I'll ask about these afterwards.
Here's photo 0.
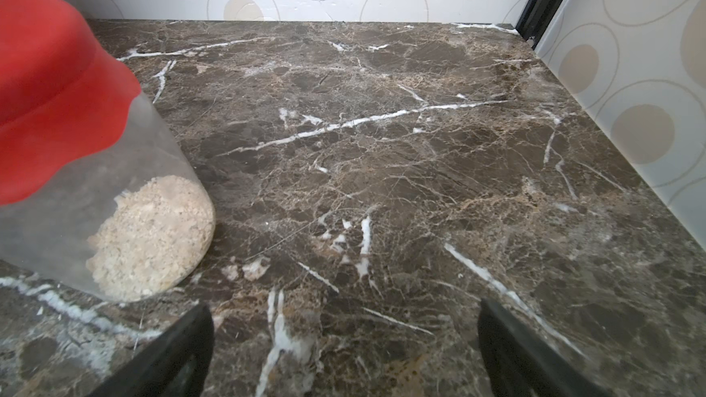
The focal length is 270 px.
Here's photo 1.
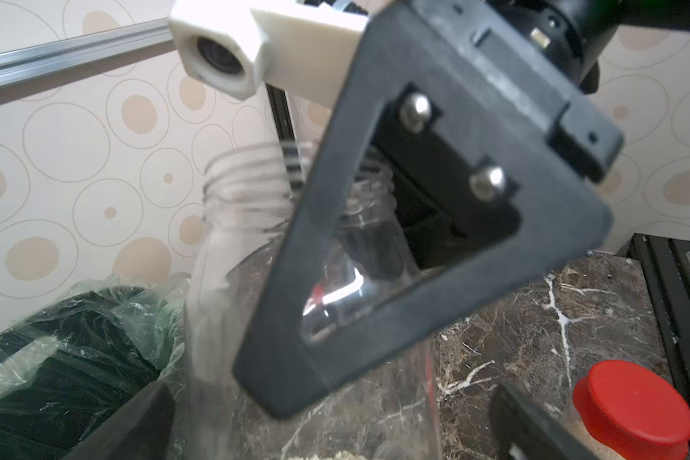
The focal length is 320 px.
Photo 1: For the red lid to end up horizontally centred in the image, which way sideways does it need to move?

left

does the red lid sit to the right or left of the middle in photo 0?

left

